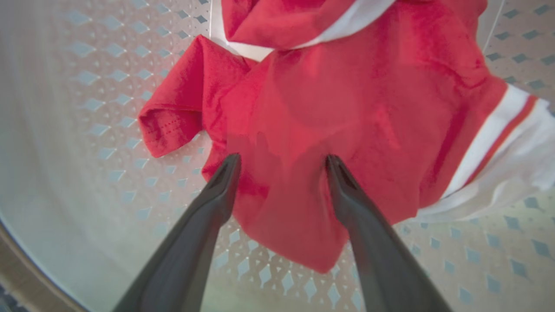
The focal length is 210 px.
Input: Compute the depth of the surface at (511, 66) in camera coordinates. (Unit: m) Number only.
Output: 0.123
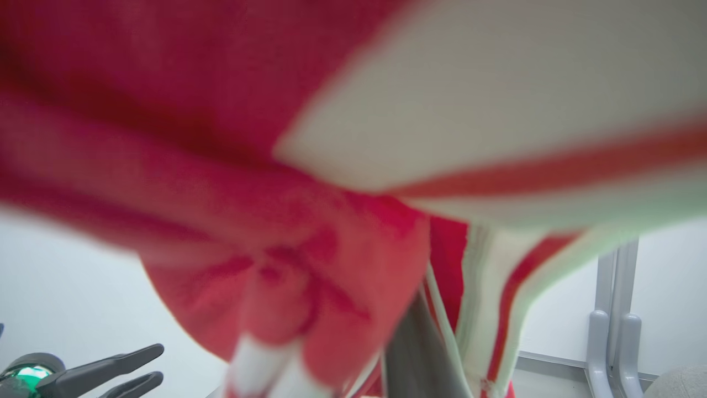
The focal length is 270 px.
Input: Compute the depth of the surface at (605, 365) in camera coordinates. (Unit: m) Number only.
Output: 0.645
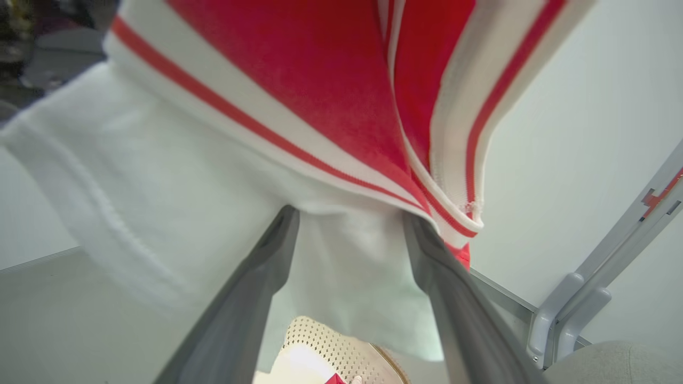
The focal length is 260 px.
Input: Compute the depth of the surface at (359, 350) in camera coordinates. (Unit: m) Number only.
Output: 0.499
